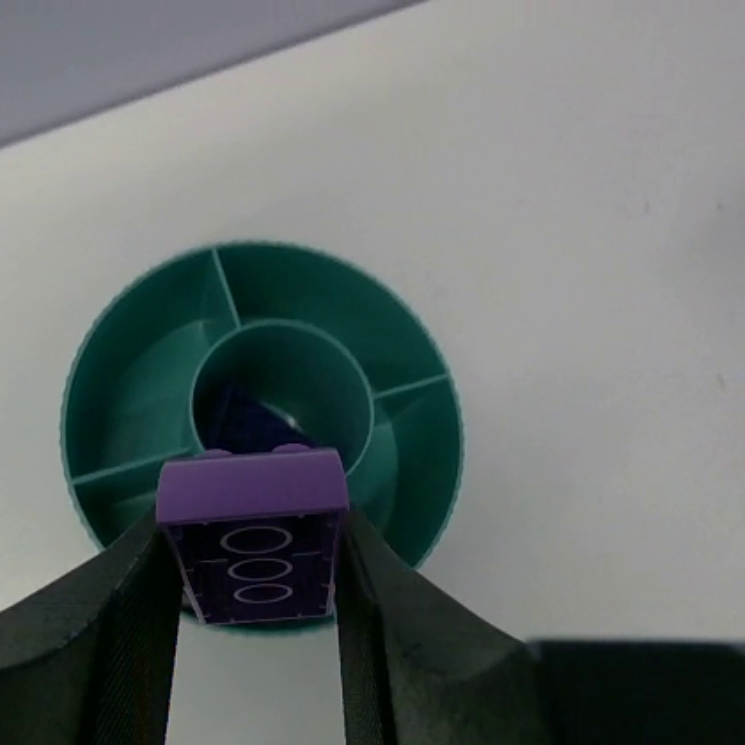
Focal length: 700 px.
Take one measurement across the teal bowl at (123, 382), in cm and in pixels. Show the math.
Actual size: about 14.5 cm
Edges: (66, 388), (460, 410)
Apparent size = sqrt((460 - 66)^2 + (410 - 388)^2) = 395 px
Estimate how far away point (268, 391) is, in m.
0.281
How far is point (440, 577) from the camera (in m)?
0.346
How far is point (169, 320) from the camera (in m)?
0.302
